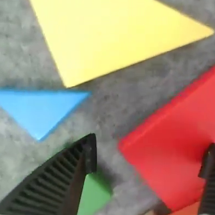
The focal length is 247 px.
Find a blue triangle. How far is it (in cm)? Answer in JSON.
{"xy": [36, 106], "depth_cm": 11.3}
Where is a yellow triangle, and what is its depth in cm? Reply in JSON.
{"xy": [105, 22], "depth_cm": 10.6}
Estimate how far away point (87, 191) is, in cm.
12.4
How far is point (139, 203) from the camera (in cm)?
13.5
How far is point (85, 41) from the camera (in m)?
0.108
